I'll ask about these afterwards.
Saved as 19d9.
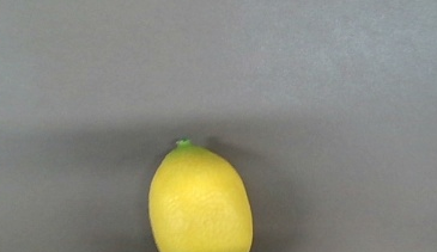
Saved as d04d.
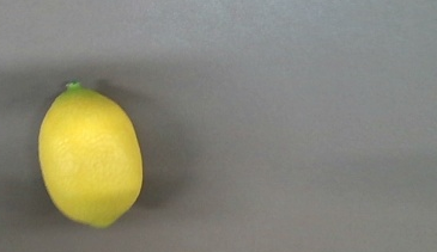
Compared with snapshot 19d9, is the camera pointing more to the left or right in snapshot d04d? right
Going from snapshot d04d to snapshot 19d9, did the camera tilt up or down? up
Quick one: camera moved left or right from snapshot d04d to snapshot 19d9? left
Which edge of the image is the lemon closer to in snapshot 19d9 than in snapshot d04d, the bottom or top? bottom
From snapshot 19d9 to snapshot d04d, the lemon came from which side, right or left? right
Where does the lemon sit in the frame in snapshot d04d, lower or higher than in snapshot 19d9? higher
